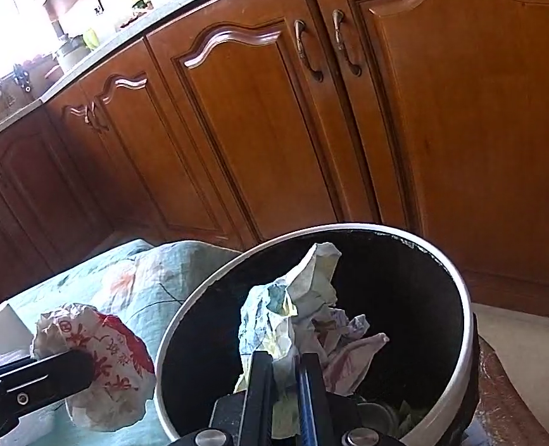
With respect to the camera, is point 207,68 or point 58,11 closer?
point 207,68

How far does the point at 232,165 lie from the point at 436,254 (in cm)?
69.8

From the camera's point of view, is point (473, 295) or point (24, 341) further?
point (473, 295)

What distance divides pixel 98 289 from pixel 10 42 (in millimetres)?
2039

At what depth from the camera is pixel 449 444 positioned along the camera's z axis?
0.149 metres

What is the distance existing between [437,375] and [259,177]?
25.56 inches

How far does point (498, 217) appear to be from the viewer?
54.4 centimetres

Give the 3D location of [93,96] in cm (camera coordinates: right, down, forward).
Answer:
(-54.7, -39.4, 105.4)

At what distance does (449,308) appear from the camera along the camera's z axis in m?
0.213

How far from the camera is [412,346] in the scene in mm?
264

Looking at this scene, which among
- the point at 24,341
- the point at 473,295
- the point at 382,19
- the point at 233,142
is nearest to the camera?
the point at 24,341

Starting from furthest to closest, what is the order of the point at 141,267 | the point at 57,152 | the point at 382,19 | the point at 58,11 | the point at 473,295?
the point at 58,11
the point at 57,152
the point at 473,295
the point at 382,19
the point at 141,267

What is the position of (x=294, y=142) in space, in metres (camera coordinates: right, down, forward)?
(0.037, -0.150, 0.719)

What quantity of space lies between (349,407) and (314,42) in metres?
0.571

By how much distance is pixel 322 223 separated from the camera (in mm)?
812

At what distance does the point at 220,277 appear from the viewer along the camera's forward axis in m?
0.283

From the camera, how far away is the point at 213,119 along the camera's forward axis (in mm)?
816

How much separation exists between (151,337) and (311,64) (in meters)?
0.482

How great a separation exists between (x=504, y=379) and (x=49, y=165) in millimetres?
1615

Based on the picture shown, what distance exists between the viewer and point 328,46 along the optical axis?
55.1 cm

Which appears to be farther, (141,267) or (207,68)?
(207,68)

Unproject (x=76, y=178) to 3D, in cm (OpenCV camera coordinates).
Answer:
(-82.4, -20.2, 148.0)

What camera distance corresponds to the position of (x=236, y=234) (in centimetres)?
103.4
